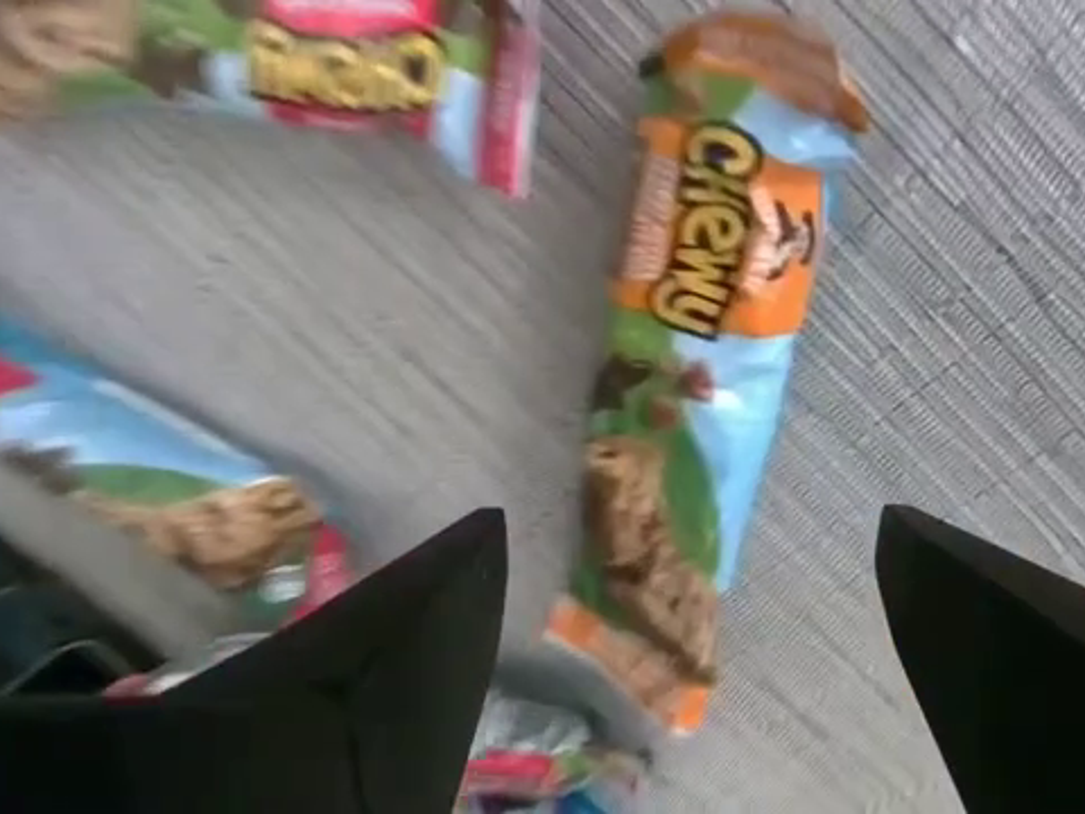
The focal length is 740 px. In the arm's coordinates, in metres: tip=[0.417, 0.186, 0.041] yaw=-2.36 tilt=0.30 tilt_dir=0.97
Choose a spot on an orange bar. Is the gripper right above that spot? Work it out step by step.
Orange bar: at (679, 360)
Where the gripper would land: (722, 453)
Error right in the picture: about -0.008 m
Error up in the picture: about 0.018 m
Picture right, in the arm's axes = (cos(yaw), sin(yaw)) = (cos(-2.36), sin(-2.36)) = (-0.710, -0.704)
Picture up, in the arm's axes = (-sin(yaw), cos(yaw)) = (0.704, -0.710)
Move = error right * picture right + error up * picture up = -0.008 * (-0.710, -0.704) + 0.018 * (0.704, -0.710) = (0.018, -0.007) m
Target = tip + move = (0.417, 0.186) + (0.018, -0.007) = (0.435, 0.179) m
Distance to move = sqrt(0.018^2 + (-0.007)^2) = 0.019 m
Lined up (within 0.02 m)? 0.019 < 0.02, so yes
